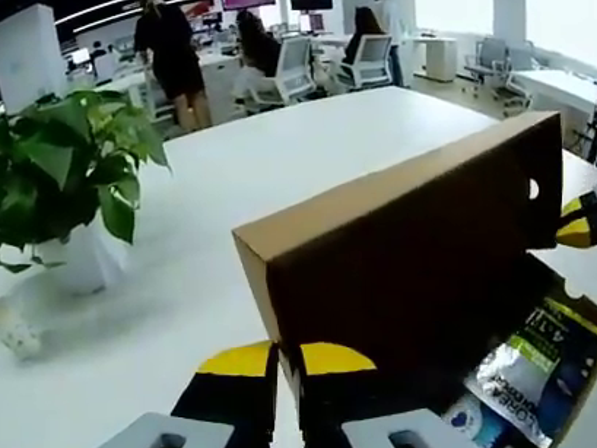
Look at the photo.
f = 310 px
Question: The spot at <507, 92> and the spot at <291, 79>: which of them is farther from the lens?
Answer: the spot at <507, 92>

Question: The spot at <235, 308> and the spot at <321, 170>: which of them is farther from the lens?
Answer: the spot at <321, 170>

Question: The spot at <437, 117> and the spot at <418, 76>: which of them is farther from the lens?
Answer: the spot at <418, 76>

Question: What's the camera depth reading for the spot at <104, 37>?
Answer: ~467cm

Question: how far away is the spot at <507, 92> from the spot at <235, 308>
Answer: ~479cm

